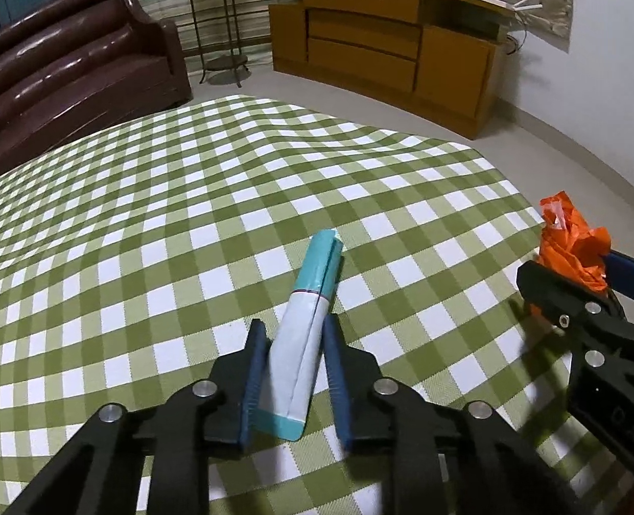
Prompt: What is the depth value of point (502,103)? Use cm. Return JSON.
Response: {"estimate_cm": 141.3}

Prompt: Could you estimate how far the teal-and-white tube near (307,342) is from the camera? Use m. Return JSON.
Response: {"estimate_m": 0.111}

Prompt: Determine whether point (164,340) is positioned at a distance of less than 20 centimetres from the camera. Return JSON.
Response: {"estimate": true}

